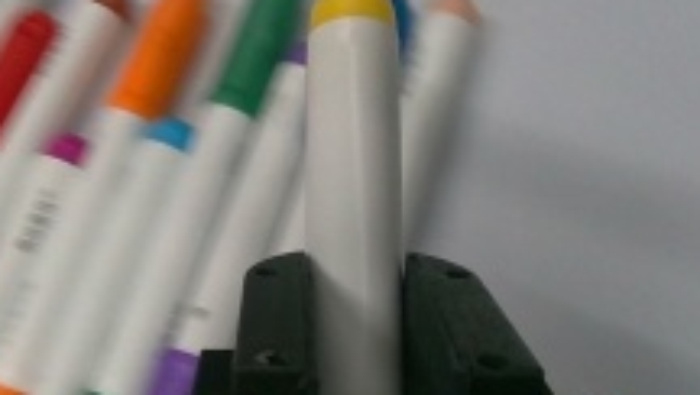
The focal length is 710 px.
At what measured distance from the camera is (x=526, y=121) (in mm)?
191

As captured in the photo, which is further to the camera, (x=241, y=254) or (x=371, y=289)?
(x=241, y=254)

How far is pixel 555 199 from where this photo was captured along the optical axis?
0.182 metres

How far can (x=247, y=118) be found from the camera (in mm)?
188

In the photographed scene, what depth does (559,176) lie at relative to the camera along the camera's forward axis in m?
0.184

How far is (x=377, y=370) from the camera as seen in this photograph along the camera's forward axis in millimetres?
91

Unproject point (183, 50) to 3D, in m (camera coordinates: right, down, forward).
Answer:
(-0.049, -0.042, 0.204)

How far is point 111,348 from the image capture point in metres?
0.168

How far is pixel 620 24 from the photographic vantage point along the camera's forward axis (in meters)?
0.196

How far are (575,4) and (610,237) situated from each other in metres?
0.067

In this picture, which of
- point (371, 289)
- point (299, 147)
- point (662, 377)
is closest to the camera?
point (371, 289)

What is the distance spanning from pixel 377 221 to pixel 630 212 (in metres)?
0.102

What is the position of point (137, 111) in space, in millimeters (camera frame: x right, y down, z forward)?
(-59, -24, 194)

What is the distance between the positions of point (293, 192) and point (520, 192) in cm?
5.8

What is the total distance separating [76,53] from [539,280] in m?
0.146

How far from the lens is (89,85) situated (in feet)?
0.693

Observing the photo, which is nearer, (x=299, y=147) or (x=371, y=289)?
(x=371, y=289)
